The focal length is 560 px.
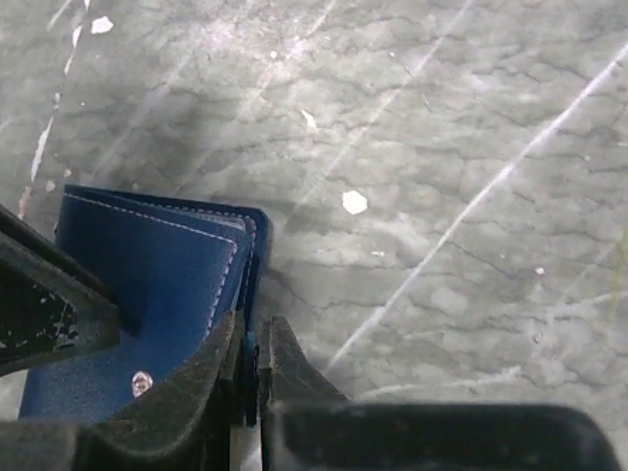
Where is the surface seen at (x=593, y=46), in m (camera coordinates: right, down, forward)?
(0.075, -0.051, 0.157)

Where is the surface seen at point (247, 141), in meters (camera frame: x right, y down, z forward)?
(-0.022, -0.030, 0.180)

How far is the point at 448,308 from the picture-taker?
161mm

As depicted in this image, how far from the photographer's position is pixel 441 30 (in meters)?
0.167

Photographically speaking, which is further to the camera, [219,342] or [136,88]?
[136,88]

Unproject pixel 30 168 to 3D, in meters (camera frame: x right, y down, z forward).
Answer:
(-0.105, -0.025, 0.200)

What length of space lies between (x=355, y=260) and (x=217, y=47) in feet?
0.275

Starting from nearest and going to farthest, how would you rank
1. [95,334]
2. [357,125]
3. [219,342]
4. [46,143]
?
[219,342] < [95,334] < [357,125] < [46,143]

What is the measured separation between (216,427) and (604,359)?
0.117m

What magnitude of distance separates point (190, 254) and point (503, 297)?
0.289 ft

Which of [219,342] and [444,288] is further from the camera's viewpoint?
[444,288]

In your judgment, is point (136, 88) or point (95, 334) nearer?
point (95, 334)

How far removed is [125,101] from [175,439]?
15.2 cm

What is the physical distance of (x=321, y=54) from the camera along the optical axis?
0.577 ft

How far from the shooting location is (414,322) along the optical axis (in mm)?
163

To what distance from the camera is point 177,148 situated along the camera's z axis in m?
0.186

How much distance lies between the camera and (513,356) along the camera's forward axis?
0.513ft

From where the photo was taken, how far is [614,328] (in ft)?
0.495

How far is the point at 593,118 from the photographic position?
156 millimetres

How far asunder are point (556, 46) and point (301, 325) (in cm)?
10.7

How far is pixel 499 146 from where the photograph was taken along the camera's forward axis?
0.161 m

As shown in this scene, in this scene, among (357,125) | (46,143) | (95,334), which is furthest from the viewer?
(46,143)

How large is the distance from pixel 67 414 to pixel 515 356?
134 millimetres
